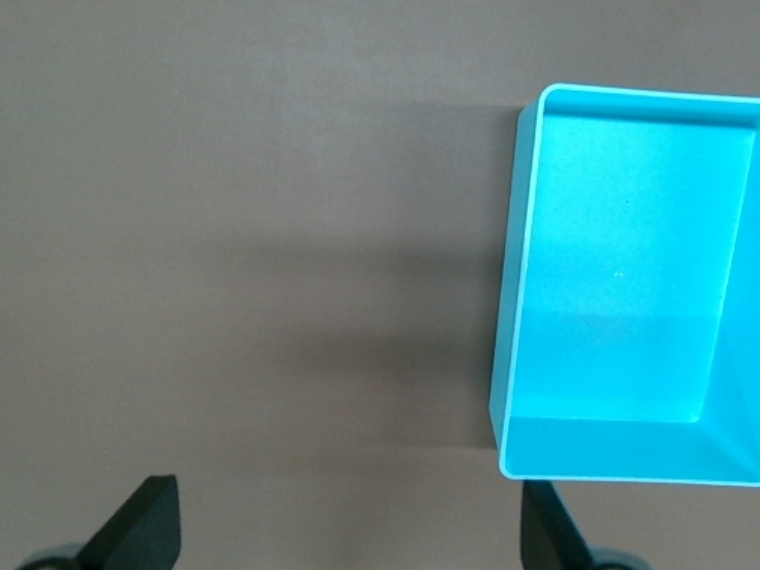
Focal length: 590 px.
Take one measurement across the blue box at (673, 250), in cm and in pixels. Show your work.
True span ≈ 29.5 cm
Endpoints: (650, 480), (689, 95)
Apparent span = √((689 - 650)² + (480 - 95)²) = 387 px
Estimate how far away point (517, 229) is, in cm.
45.8
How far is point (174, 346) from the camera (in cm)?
55.8
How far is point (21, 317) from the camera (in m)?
0.55
